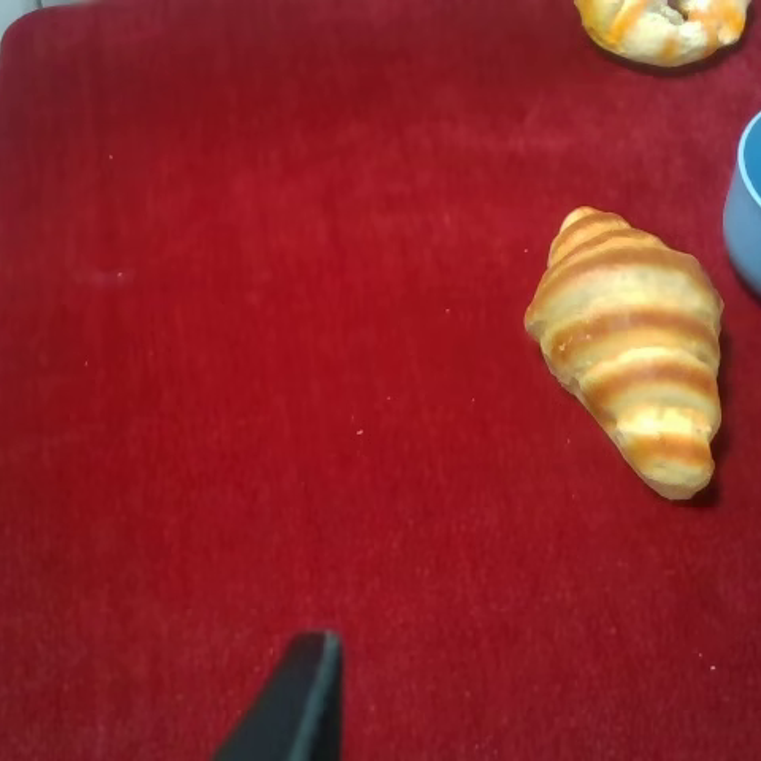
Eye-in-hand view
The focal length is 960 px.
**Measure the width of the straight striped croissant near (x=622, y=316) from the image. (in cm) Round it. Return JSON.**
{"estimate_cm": 7}

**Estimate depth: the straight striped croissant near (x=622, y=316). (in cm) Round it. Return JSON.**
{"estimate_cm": 38}

